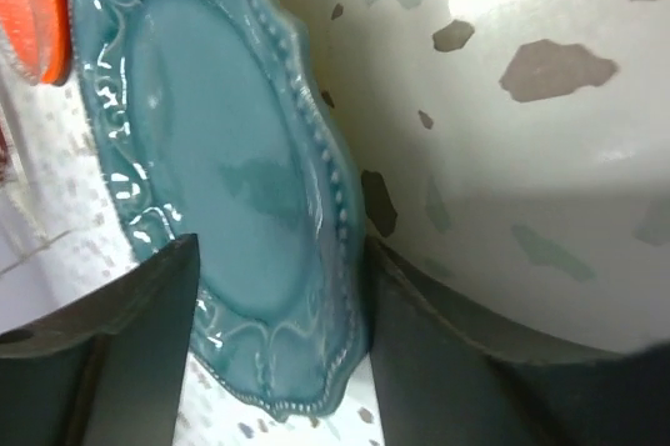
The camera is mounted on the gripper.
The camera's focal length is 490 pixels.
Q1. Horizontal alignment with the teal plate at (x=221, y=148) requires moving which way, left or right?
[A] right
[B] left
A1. B

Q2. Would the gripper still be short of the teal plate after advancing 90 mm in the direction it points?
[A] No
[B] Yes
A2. A

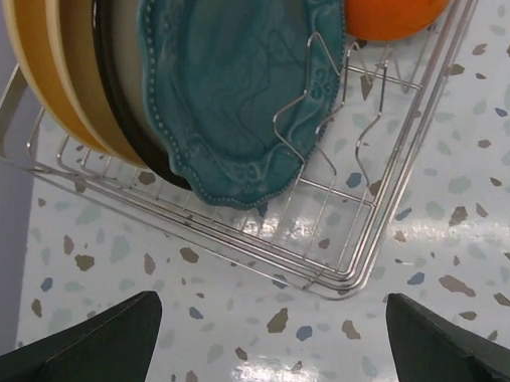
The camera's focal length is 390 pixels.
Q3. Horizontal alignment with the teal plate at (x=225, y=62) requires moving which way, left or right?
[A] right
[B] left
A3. B

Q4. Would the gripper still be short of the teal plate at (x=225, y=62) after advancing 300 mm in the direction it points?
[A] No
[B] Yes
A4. A

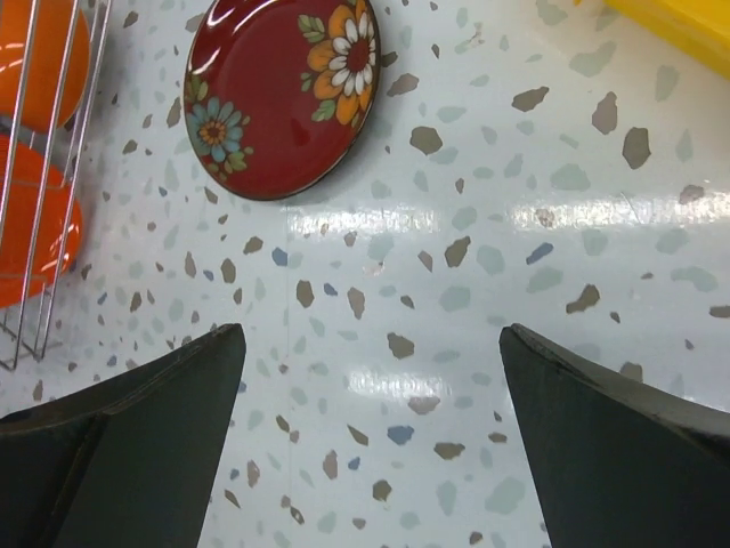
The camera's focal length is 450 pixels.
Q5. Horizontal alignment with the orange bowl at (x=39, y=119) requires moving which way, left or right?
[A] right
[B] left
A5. B

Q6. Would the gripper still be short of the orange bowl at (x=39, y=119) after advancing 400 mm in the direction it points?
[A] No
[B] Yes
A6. A

